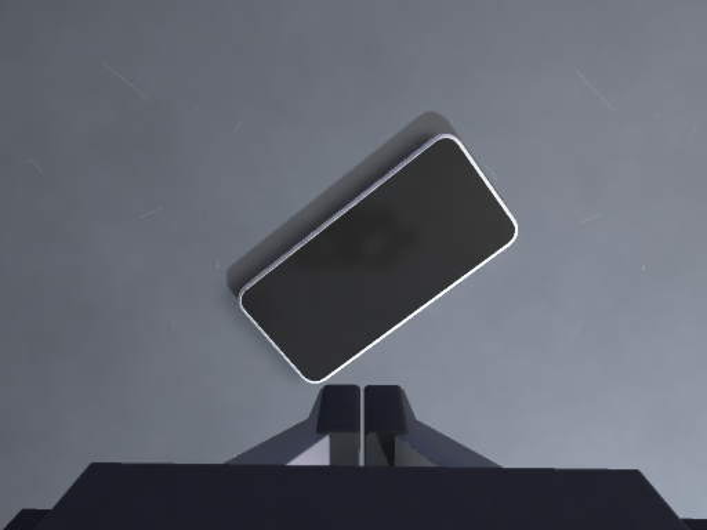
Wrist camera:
<question>How far is the phone at (380, 260) to point (231, 445)? Round it.</question>
<answer>14 cm</answer>
<question>Say the depth of the phone at (380, 260). Round it.</question>
<answer>25 cm</answer>
<question>How far into the scene is point (95, 434), counting from the camera? Round it.</question>
<answer>27 cm</answer>
